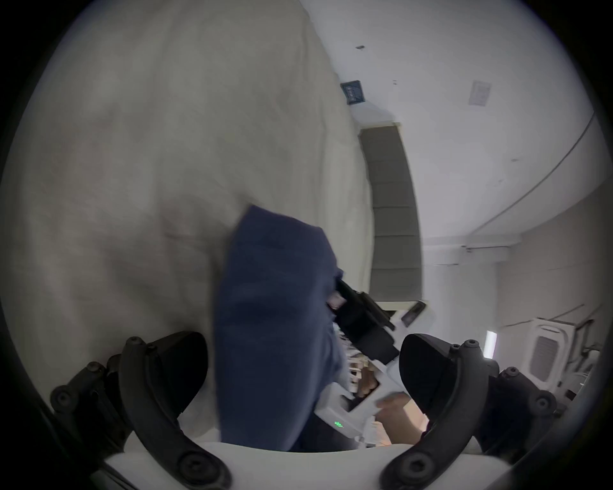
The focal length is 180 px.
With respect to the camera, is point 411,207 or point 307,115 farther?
point 411,207

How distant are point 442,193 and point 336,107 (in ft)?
7.306

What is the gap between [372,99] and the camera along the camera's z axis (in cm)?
85.2

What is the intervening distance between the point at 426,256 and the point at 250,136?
4.588 metres

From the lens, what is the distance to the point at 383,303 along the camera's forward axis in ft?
2.616

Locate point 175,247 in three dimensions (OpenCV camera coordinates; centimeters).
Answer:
(-5.6, 0.1, 6.5)

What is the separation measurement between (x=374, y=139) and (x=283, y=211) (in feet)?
3.739

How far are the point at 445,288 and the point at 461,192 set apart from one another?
8.746 feet

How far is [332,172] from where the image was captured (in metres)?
0.314

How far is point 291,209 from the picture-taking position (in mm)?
170

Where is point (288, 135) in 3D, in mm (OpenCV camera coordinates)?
(-18, -107, 155)

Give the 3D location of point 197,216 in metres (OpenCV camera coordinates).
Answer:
(-0.052, -0.014, 0.076)

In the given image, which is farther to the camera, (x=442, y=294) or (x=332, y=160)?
(x=442, y=294)

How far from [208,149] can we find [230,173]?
0.020m

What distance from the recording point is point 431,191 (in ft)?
6.074

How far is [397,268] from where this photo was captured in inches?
31.41

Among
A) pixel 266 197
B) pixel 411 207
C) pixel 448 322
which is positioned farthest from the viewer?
pixel 448 322

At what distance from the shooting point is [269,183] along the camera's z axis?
132 millimetres

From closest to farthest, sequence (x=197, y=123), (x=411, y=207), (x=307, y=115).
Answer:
(x=197, y=123), (x=307, y=115), (x=411, y=207)

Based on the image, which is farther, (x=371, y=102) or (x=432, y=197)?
(x=432, y=197)

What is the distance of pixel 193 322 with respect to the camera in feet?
0.239

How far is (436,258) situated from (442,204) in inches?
79.73

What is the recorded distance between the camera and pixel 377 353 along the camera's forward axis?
183 millimetres
